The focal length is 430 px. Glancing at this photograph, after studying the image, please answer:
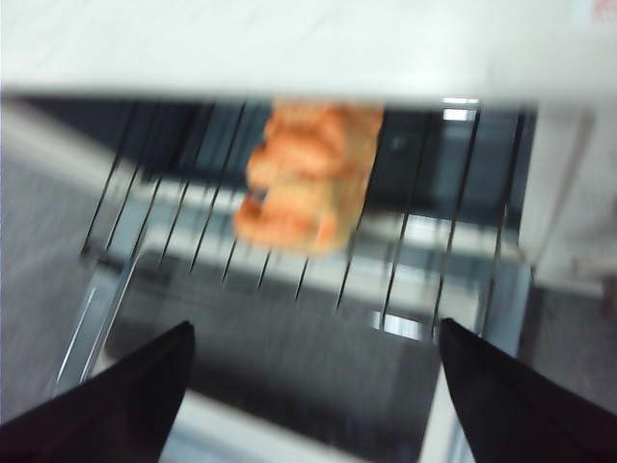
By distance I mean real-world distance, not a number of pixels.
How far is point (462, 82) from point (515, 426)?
0.067 meters

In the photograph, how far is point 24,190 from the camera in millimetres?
450

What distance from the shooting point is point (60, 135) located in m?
0.259

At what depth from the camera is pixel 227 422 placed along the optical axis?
0.885ft

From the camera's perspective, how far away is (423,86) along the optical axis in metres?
0.086

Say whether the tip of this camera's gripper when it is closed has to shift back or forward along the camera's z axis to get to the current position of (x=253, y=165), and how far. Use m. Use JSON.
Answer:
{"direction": "forward", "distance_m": 0.076}

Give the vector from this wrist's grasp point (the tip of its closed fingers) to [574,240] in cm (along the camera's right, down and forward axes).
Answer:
(8.9, -2.6, 2.9)

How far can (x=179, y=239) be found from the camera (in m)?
0.315

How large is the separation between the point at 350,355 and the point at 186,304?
0.136 metres

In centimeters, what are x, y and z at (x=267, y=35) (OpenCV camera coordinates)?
(-1.1, -4.6, 10.2)

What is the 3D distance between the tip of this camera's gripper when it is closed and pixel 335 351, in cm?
16.6

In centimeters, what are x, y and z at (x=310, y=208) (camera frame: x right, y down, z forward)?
(-0.2, -0.9, 18.3)

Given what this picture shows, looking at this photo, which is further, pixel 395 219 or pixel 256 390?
pixel 256 390

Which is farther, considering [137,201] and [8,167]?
[8,167]

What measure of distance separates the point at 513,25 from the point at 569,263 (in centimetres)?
13.2

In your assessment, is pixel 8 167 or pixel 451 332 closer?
pixel 451 332

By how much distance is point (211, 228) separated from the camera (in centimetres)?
30.9

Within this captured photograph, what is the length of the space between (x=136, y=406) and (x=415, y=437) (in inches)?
8.01

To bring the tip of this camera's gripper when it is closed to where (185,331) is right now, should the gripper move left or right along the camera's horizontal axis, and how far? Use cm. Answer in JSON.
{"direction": "left", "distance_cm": 3.6}

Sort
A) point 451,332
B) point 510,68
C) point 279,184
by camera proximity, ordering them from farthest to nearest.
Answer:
1. point 279,184
2. point 451,332
3. point 510,68

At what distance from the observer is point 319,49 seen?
0.313 ft

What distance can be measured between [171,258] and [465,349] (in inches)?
11.57

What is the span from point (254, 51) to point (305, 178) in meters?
0.084

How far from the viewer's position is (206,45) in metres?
0.109

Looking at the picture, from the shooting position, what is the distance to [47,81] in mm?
135

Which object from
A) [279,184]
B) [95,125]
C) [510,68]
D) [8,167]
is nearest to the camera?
[510,68]

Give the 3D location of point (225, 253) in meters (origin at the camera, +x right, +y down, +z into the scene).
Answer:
(-0.067, 0.017, 0.320)
